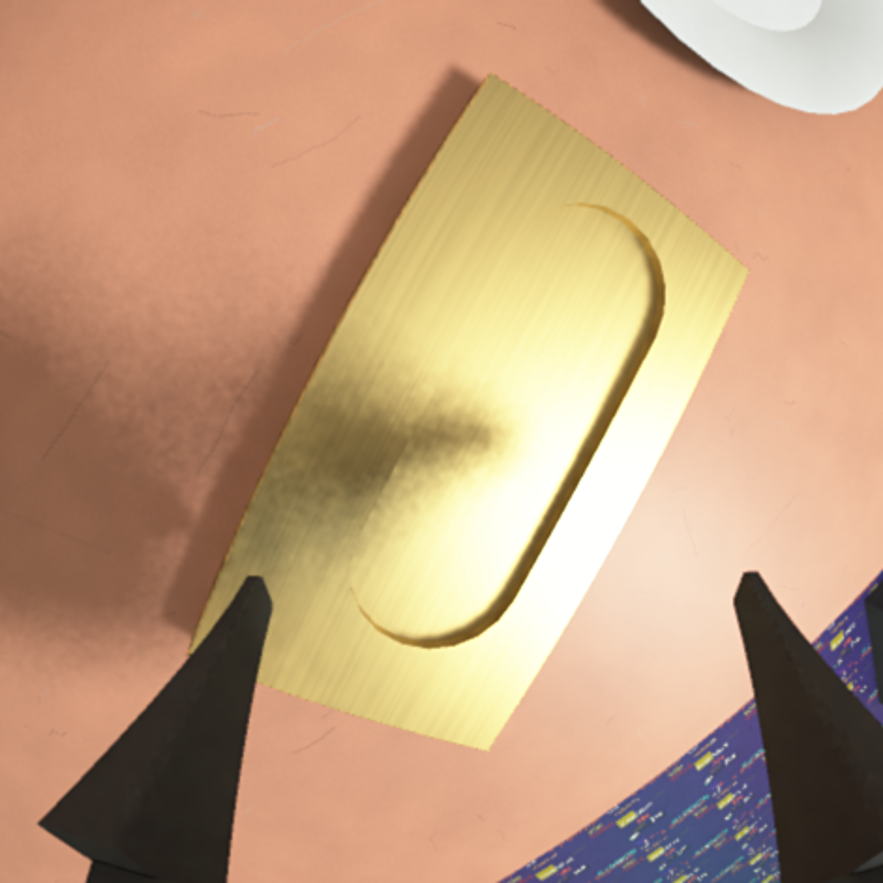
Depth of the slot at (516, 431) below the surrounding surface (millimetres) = 4
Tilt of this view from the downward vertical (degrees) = 18
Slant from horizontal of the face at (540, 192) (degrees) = 0
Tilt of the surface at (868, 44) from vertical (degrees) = 75
